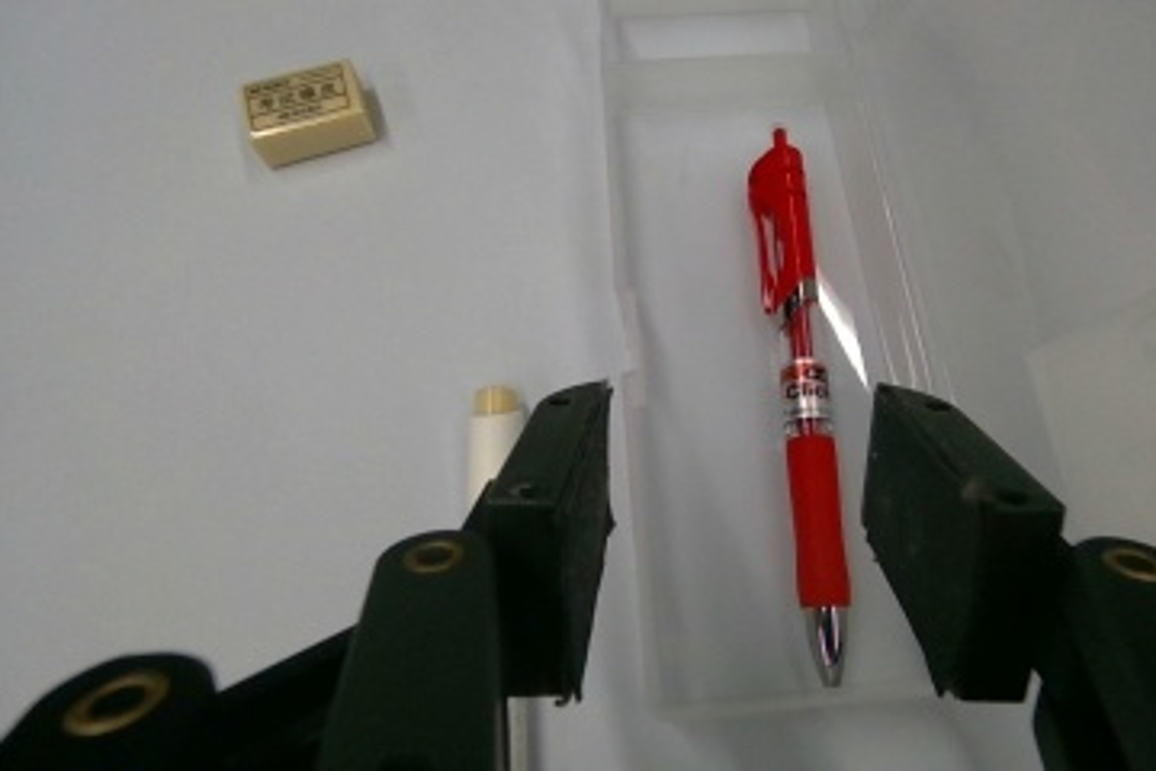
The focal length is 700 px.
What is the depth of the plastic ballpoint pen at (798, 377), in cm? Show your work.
Real span ≈ 13.8 cm
Edges: (772, 149), (834, 686)
Apparent span = √((834 - 772)² + (686 - 149)²) = 541 px
Depth = focal length × real span / apparent span = 700 × 13.8 / 541 = 17.9 cm
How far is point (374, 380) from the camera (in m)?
0.180
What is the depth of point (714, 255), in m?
0.195
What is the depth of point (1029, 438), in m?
0.176
